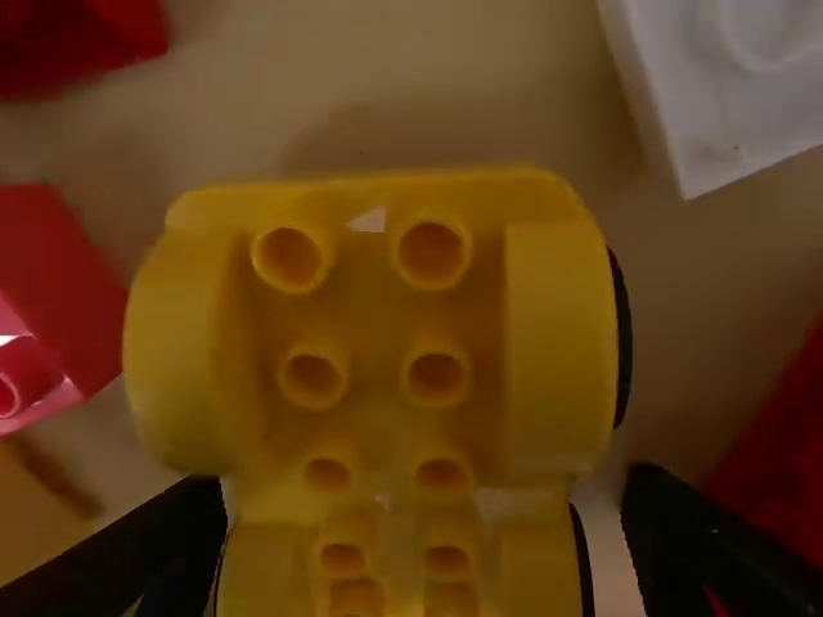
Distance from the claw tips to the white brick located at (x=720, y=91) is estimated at eight centimetres.
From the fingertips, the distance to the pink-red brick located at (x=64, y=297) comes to seven centimetres.
